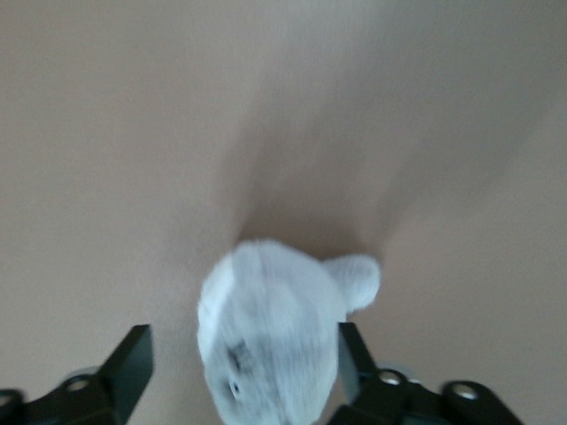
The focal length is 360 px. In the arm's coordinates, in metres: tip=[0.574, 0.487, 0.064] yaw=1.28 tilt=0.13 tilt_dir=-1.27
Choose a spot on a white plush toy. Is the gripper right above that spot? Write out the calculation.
White plush toy: at (271, 336)
Spot straight below the gripper: (244, 333)
Gap right in the picture ≈ 0.013 m
Gap up in the picture ≈ 0.004 m
Picture right, in the arm's axes = (cos(yaw), sin(yaw)) = (cos(1.28), sin(1.28)) = (0.287, 0.958)
Picture up, in the arm's axes = (-sin(yaw), cos(yaw)) = (-0.958, 0.287)
Move = gap right × picture right + gap up × picture up = 0.013 × (0.287, 0.958) + 0.004 × (-0.958, 0.287) = (0.000, 0.014) m
Target = tip + move = (0.574, 0.487) + (0.000, 0.014) = (0.574, 0.501) m
Distance to move = √(0.000² + 0.014²) = 0.014 m
Lined up (within 0.02 m)? 0.014 < 0.02, so yes
